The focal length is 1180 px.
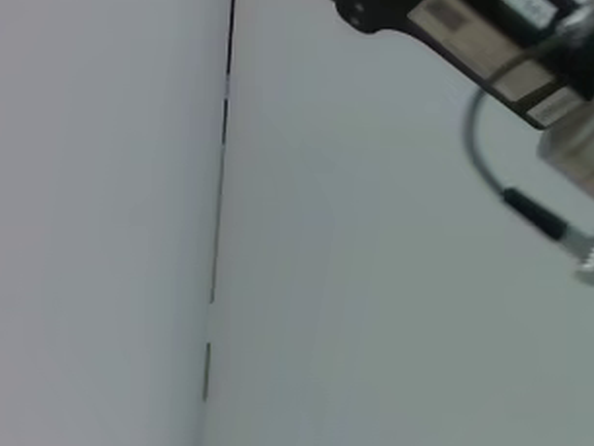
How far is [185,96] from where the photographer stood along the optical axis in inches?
33.57

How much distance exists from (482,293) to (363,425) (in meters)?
0.13

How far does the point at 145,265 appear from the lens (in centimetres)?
81.2

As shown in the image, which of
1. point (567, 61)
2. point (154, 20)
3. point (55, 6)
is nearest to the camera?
point (567, 61)

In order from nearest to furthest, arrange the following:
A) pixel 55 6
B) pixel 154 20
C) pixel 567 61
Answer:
pixel 567 61 → pixel 55 6 → pixel 154 20

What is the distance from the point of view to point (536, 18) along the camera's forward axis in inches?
19.19

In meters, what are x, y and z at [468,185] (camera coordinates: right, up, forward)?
(0.122, 0.027, 0.841)

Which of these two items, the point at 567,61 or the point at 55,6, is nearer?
the point at 567,61

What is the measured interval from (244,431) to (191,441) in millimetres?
41

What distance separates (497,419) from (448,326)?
7.5cm

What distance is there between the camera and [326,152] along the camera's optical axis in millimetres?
885

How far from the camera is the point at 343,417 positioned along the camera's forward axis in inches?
34.11

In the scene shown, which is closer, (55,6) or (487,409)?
(55,6)

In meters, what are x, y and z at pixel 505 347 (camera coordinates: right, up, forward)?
(0.146, -0.087, 0.824)

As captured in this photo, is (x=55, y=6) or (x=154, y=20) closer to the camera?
(x=55, y=6)

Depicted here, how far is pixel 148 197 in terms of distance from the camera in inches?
31.96

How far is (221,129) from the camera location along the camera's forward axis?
91.5cm

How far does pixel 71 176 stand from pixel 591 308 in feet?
1.17

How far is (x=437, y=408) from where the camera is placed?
2.753 feet

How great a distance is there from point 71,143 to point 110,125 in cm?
4.7

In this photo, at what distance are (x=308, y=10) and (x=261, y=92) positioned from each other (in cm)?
6.9

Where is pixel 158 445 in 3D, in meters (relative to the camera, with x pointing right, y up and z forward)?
(-0.099, -0.160, 0.849)

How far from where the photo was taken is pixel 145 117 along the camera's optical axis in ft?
2.62
